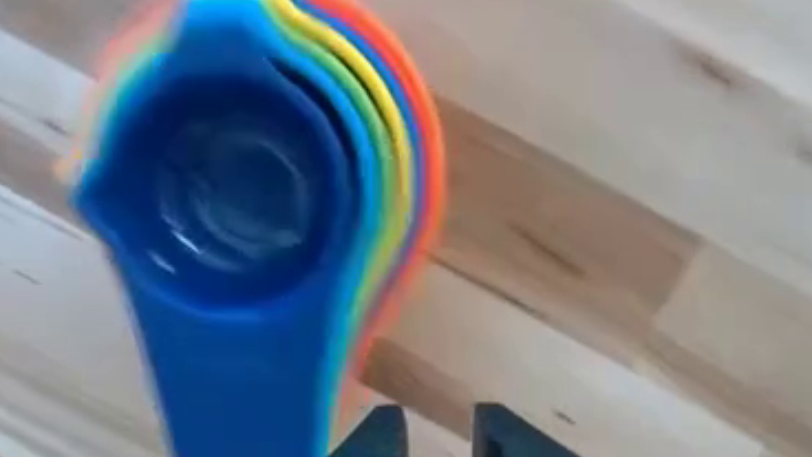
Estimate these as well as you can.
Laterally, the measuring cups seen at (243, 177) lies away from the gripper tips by 4.0 cm to the left.
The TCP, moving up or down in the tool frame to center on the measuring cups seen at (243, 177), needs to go 2.7 cm up.
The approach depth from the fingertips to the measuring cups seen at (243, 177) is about 6.3 cm.
